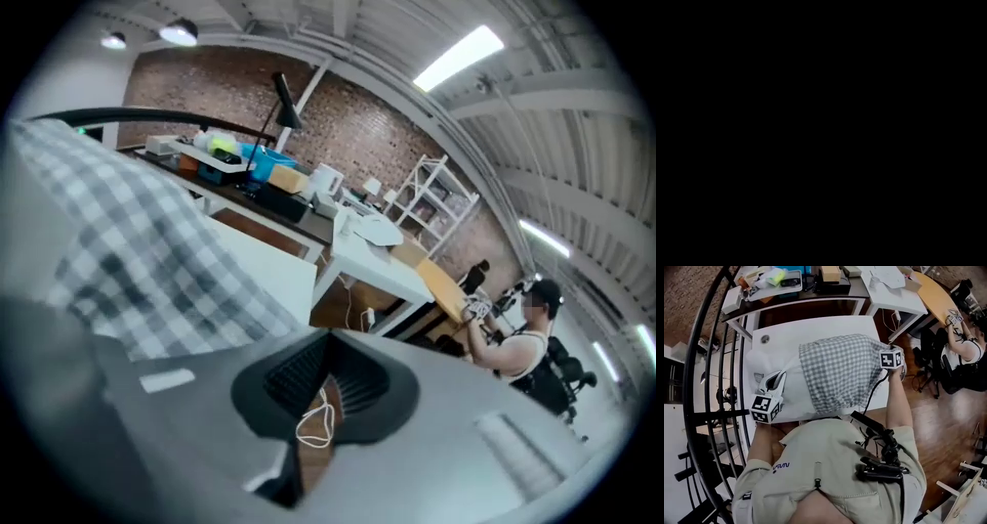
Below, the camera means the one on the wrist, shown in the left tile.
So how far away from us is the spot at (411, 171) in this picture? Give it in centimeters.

231.1 centimeters.

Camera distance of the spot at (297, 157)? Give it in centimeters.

229.6 centimeters.

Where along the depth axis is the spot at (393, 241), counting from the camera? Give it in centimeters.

74.0 centimeters.

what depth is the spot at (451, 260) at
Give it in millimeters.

3213 millimeters.

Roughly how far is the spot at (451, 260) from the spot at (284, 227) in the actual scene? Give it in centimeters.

409.9 centimeters.

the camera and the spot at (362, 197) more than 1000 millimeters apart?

Yes.

